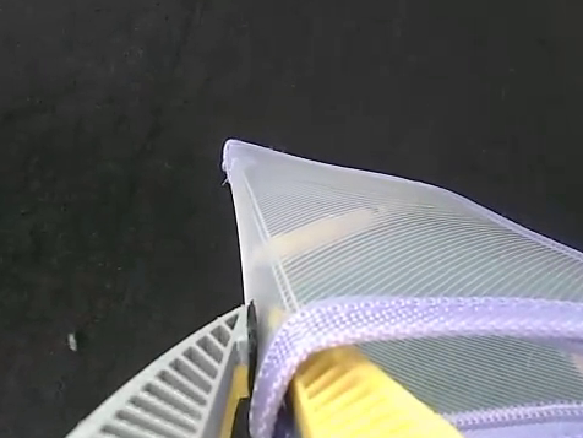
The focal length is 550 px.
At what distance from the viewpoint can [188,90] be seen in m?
0.284

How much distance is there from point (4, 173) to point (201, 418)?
21.2 centimetres

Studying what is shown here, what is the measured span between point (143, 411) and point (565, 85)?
0.296 meters

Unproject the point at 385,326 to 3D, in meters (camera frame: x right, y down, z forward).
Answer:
(0.020, 0.023, 0.115)

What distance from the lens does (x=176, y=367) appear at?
0.114 m

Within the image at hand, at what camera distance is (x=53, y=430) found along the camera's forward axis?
248 millimetres

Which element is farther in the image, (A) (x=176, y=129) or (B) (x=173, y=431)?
(A) (x=176, y=129)

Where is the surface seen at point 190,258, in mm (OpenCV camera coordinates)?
(-48, 19, 268)

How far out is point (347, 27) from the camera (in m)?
0.299

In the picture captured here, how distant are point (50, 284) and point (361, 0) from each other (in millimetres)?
213

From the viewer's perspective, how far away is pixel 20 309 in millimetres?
256

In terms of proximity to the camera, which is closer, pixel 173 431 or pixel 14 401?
pixel 173 431

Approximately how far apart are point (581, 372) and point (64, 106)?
0.248 m

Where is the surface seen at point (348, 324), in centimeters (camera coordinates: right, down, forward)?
(1.2, 2.2, 11.4)

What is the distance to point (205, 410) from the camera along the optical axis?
0.332ft

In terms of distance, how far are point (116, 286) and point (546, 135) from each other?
0.782 feet

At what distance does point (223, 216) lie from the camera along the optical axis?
0.273 m

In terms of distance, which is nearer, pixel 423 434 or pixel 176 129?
pixel 423 434

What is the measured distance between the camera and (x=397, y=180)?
0.281 meters

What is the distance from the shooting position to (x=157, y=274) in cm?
26.5

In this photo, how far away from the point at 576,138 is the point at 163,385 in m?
0.278
